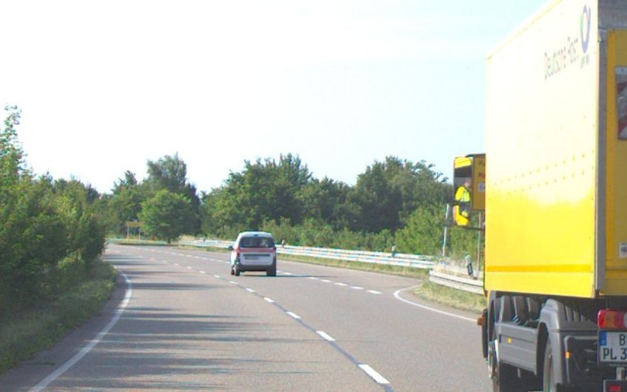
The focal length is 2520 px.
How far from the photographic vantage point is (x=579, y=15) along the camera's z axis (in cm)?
1871

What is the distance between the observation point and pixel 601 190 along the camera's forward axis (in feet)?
57.2

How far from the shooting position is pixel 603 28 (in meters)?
17.3

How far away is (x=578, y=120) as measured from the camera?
1873 centimetres

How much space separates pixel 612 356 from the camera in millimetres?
17497
